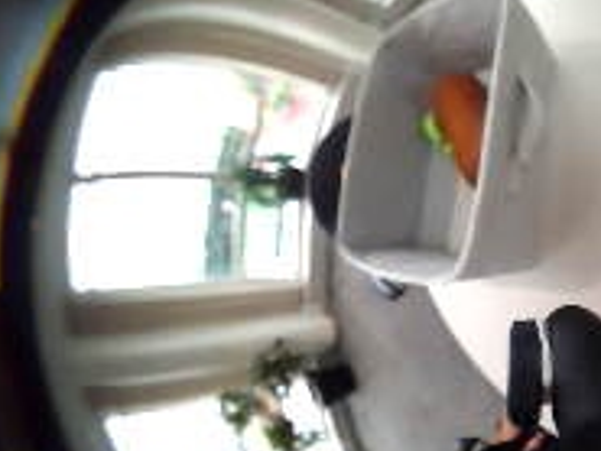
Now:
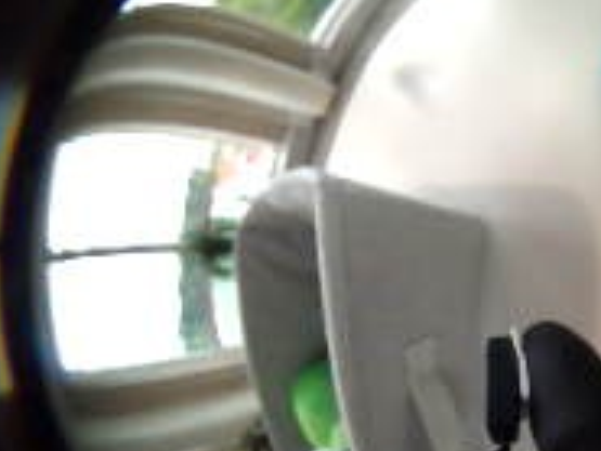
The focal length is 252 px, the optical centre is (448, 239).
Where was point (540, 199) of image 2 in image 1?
[585, 45]
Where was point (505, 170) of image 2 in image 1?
[562, 32]
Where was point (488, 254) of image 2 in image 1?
[551, 76]
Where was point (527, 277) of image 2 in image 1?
[578, 86]
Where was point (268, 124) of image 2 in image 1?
[322, 69]
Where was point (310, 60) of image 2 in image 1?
[368, 14]
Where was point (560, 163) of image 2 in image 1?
[596, 28]
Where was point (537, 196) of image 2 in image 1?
[582, 43]
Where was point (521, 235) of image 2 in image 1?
[573, 64]
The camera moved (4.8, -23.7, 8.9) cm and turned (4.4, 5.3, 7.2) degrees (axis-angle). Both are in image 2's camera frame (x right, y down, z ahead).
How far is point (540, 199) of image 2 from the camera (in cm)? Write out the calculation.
Match in image 1: (585, 45)
Lens distortion: too large to triangulate
Depth ≈ 21.5 cm
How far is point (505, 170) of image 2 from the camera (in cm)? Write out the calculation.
Match in image 1: (562, 32)
Lens distortion: too large to triangulate
Depth ≈ 23.1 cm
